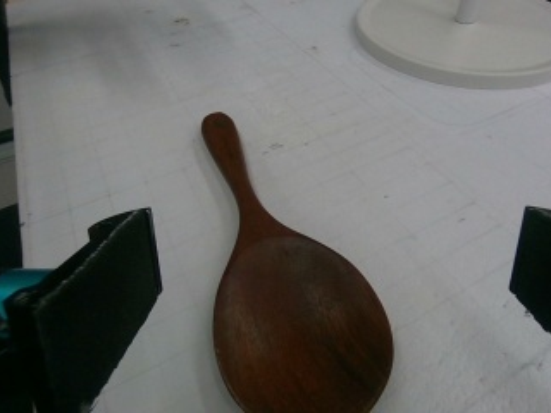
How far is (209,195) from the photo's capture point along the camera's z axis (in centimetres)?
23.3

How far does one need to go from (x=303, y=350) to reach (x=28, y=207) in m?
0.192

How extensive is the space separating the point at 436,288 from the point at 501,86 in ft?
0.655

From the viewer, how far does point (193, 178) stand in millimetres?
244

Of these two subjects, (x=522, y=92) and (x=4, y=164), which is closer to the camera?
(x=522, y=92)

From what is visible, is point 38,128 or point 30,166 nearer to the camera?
point 30,166

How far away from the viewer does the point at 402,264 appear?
19.1cm

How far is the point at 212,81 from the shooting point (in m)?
0.320

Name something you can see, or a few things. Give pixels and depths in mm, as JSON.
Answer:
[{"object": "spoon", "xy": [291, 305], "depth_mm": 164}]

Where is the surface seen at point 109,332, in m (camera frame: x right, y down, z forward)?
(-0.032, 0.024, 0.073)

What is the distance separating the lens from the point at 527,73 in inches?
11.12

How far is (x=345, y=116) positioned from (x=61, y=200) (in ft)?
0.654

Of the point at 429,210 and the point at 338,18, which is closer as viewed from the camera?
the point at 429,210

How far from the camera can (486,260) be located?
18.8 cm

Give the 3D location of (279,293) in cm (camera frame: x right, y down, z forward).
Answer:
(0.2, 3.9, 16.8)

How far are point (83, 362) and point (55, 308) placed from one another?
0.012 meters

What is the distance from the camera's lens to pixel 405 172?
0.768ft

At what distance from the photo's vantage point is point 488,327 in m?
0.165
